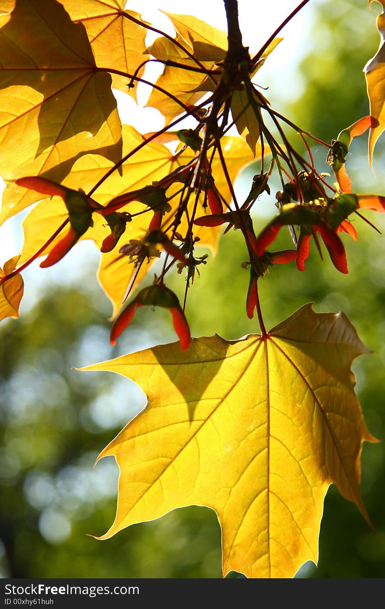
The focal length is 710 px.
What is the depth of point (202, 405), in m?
0.270
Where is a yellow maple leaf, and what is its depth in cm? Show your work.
Location: (247, 436)
Opposite edges: (101, 538), (366, 351)
Apparent span = sqrt((366 - 101)^2 + (538 - 351)^2) = 324 px
True span ≈ 12.1 cm
Depth = focal length * true span / apparent span = 710 * 12.1 / 324 = 26.5 cm
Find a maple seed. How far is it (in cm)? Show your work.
Location: (73, 209)
Opposite edges: (50, 179), (75, 243)
Apparent span = sqrt((75 - 50)^2 + (243 - 179)^2) = 69 px
True span ≈ 2.0 cm
Depth = focal length * true span / apparent span = 710 * 2.0 / 69 = 20.6 cm
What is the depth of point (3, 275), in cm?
25.0
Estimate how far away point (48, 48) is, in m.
0.236
